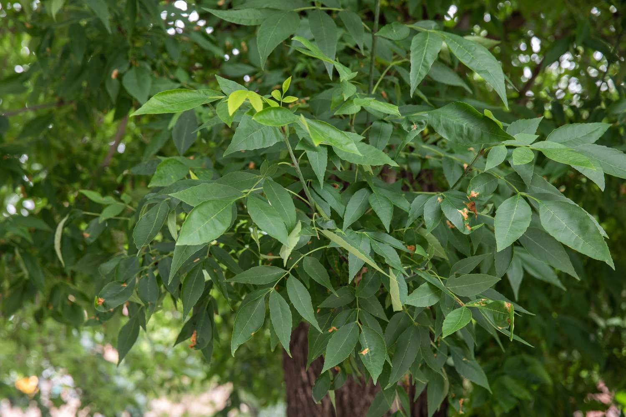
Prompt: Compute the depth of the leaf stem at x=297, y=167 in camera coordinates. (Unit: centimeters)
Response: About 79.0 centimetres.

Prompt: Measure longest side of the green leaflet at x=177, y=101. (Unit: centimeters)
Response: About 8.2 centimetres.

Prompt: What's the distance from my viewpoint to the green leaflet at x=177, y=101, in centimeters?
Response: About 76.6 centimetres.

